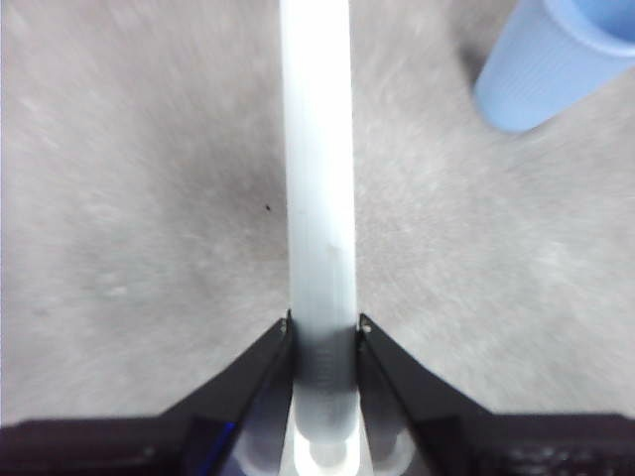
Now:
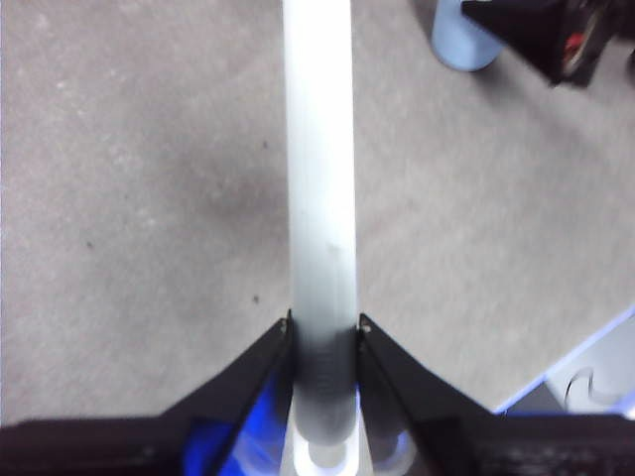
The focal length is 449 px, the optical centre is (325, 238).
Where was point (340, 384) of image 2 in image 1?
moved
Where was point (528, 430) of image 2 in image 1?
on the gripper
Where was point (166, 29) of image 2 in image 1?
[167, 50]
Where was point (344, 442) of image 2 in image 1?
moved
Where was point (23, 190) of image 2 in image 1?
out of view
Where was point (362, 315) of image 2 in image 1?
on the gripper
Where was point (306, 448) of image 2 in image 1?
moved
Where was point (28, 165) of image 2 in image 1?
out of view
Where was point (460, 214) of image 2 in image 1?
[489, 315]
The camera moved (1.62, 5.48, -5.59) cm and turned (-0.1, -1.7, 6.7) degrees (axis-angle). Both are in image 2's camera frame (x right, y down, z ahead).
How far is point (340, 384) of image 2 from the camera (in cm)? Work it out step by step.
Same point in image 1: it moved, so can't triangulate
Depth ≈ 11.9 cm
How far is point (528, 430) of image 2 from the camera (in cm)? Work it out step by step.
Same point in image 1: it moves with the camera, so can't triangulate
Depth ≈ 5.5 cm
